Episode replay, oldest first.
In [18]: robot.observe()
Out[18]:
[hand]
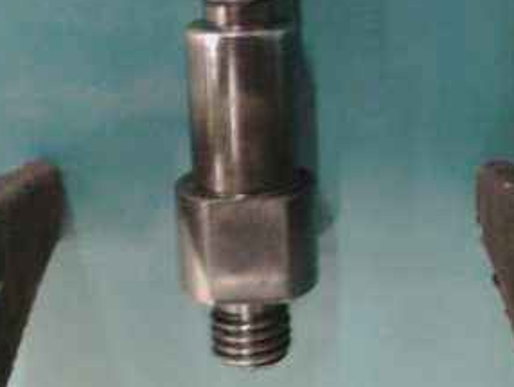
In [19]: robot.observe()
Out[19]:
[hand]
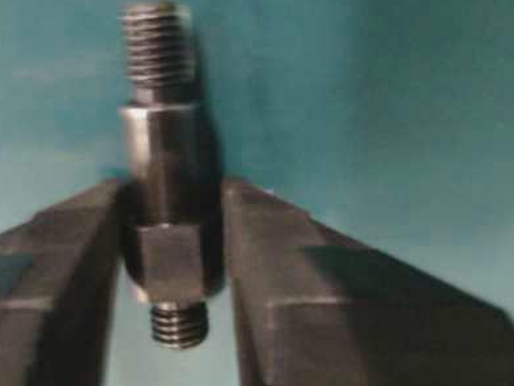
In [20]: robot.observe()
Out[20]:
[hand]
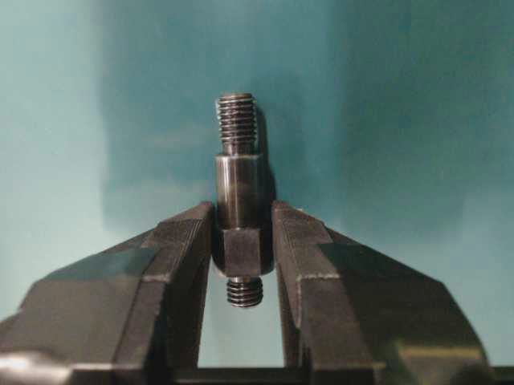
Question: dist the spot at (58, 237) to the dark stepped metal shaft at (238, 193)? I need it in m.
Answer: Roughly 0.058 meters

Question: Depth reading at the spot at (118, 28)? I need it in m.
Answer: Roughly 0.145 meters

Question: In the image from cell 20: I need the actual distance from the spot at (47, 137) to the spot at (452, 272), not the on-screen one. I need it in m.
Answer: Roughly 0.136 meters

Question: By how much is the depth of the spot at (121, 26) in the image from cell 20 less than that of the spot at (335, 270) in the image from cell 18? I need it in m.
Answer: 0.022 meters

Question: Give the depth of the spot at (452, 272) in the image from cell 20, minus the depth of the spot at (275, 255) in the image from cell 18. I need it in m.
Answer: 0.026 meters

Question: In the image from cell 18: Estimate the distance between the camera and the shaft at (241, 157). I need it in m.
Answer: Roughly 0.147 meters

